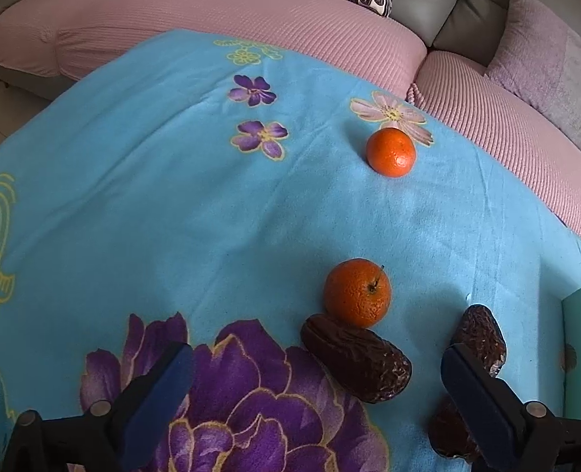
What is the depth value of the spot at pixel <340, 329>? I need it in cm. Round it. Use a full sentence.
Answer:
The distance between the lens and the spot at pixel <340, 329> is 13 cm.
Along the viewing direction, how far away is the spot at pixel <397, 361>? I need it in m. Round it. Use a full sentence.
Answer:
From where the picture was taken, the spot at pixel <397, 361> is about 0.12 m away.
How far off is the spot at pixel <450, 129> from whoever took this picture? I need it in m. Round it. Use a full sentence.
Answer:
In camera coordinates, the spot at pixel <450, 129> has a depth of 0.28 m.
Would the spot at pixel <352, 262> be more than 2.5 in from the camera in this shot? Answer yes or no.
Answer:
Yes.
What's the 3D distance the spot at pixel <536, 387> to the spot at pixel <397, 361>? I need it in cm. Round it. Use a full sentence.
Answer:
The Euclidean distance from the spot at pixel <536, 387> to the spot at pixel <397, 361> measures 14 cm.
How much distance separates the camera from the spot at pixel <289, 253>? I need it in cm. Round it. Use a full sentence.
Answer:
From where the picture was taken, the spot at pixel <289, 253> is about 16 cm away.
